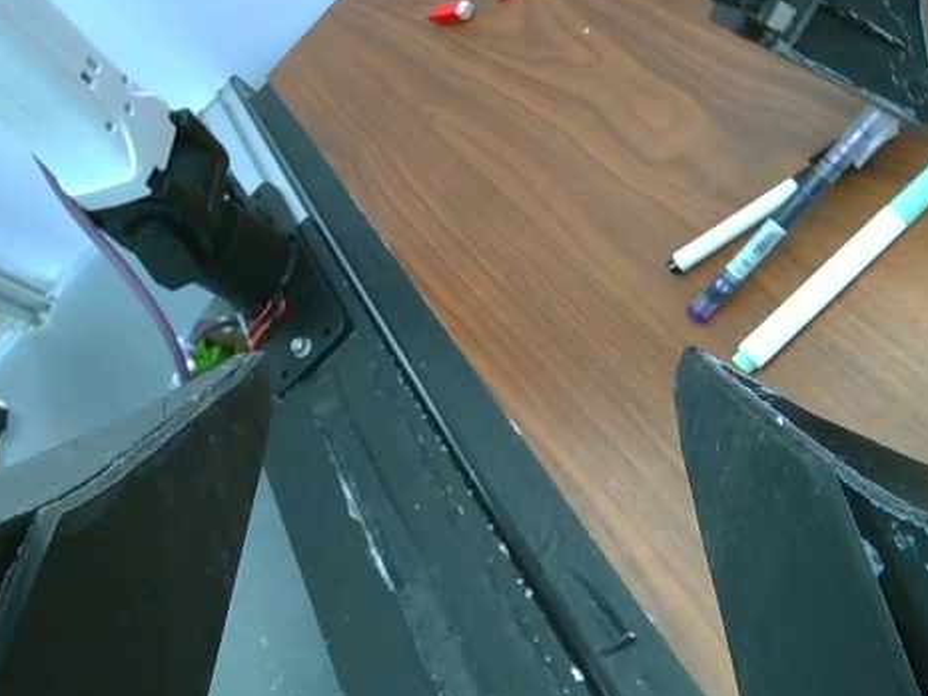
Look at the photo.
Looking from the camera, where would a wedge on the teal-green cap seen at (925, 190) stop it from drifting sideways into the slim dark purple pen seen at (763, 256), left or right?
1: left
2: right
1
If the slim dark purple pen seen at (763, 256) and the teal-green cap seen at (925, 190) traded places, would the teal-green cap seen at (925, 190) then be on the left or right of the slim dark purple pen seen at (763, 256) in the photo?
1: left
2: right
1
